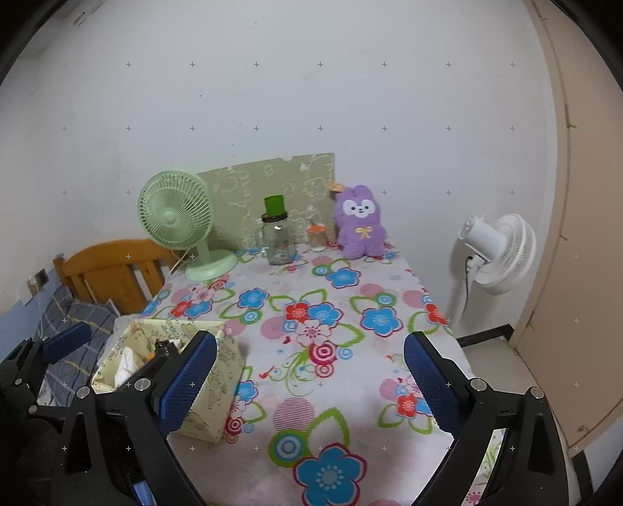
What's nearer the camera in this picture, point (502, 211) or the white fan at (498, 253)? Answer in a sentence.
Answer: Of point (502, 211) and the white fan at (498, 253), the lower depth value goes to the white fan at (498, 253).
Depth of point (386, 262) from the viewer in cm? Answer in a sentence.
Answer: The picture puts point (386, 262) at a depth of 61.0 centimetres.
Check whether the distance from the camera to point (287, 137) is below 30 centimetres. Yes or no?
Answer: no
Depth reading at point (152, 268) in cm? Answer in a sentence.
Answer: Point (152, 268) appears at a camera distance of 78.2 centimetres.
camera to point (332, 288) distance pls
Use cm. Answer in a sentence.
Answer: The estimated depth of point (332, 288) from the camera is 53.4 centimetres.
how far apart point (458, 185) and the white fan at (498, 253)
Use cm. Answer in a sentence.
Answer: The real-world distance between point (458, 185) and the white fan at (498, 253) is approximately 27.0 centimetres.
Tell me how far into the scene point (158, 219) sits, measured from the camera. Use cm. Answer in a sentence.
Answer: Point (158, 219) appears at a camera distance of 49.1 centimetres.
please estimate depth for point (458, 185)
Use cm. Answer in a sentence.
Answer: The distance from the camera to point (458, 185) comes out to 67.9 centimetres.
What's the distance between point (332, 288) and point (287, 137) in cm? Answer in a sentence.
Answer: The actual distance between point (332, 288) and point (287, 137) is close to 44.9 centimetres.
